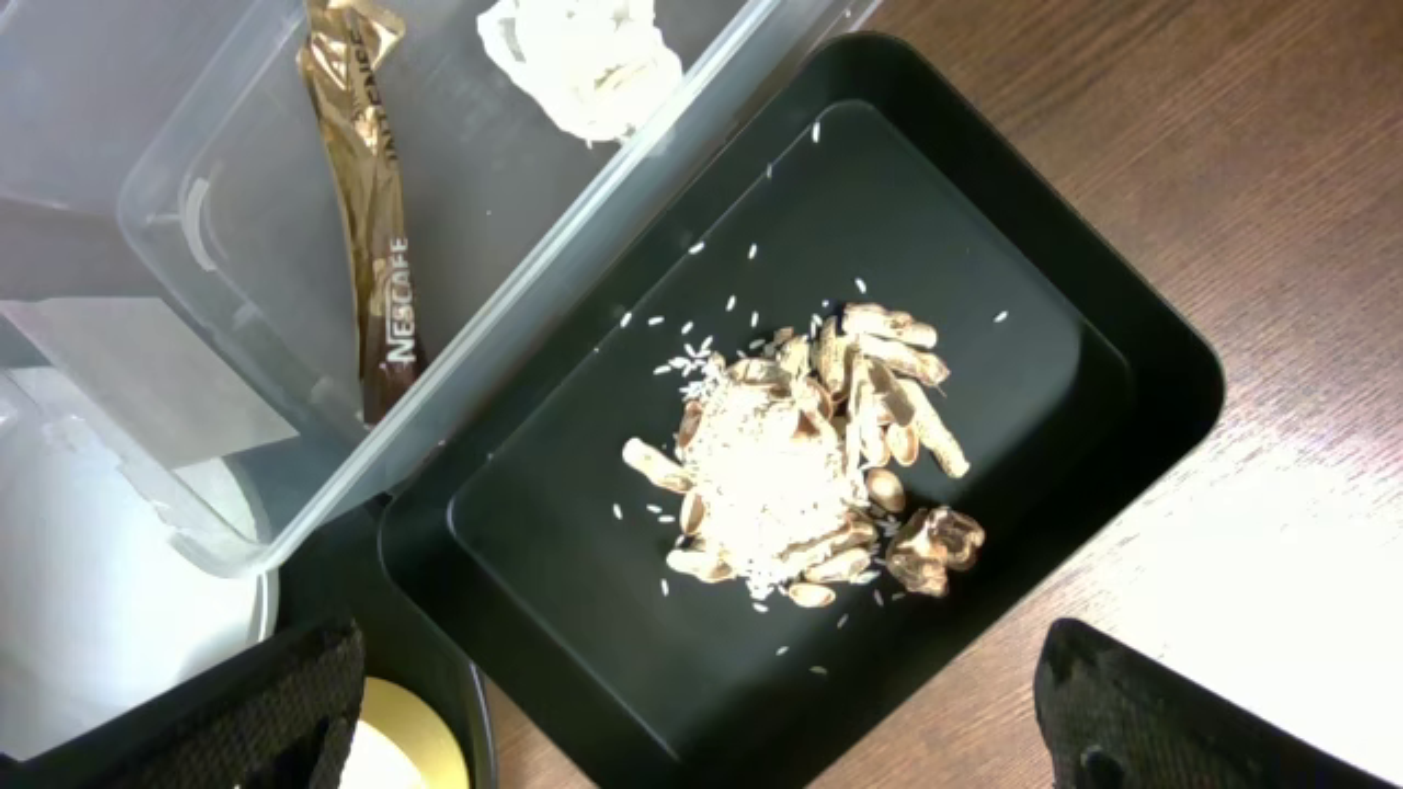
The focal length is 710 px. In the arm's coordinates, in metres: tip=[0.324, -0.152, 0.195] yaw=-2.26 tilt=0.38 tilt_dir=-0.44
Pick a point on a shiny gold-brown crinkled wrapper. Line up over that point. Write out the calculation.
Shiny gold-brown crinkled wrapper: at (375, 198)
Spot straight below the gripper: (746, 451)
Offset right in the image ≈ -0.144 m
Offset up in the image ≈ 0.099 m
Image right, in the arm's axes = (cos(yaw), sin(yaw)) = (cos(-2.26), sin(-2.26)) = (-0.636, -0.772)
Image up, in the arm's axes = (-sin(yaw), cos(yaw)) = (0.772, -0.636)
Move = offset right × image right + offset up × image up = -0.144 × (-0.636, -0.772) + 0.099 × (0.772, -0.636) = (0.168, 0.048) m
New position = tip + move = (0.324, -0.152) + (0.168, 0.048) = (0.492, -0.104) m
Length of the move = √(0.168² + 0.048²) = 0.175 m
Lined up before moving (within 0.02 m)? 0.175 ≥ 0.02, so no
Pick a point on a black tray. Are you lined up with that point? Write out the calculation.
Black tray: at (1141, 375)
Spot straight below the gripper: (746, 451)
Offset right in the image ≈ 0.152 m
Offset up in the image ≈ 0.032 m
Image right, in the arm's axes = (cos(yaw), sin(yaw)) = (cos(-2.26), sin(-2.26)) = (-0.636, -0.772)
Image up, in the arm's axes = (-sin(yaw), cos(yaw)) = (0.772, -0.636)
Move = offset right × image right + offset up × image up = 0.152 × (-0.636, -0.772) + 0.032 × (0.772, -0.636) = (-0.072, -0.138) m
New position = tip + move = (0.324, -0.152) + (-0.072, -0.138) = (0.252, -0.290) m
Length of the move = √((-0.072)² + (-0.138)²) = 0.156 m
Lined up (within 0.02 m)? 0.156 ≥ 0.02, so no
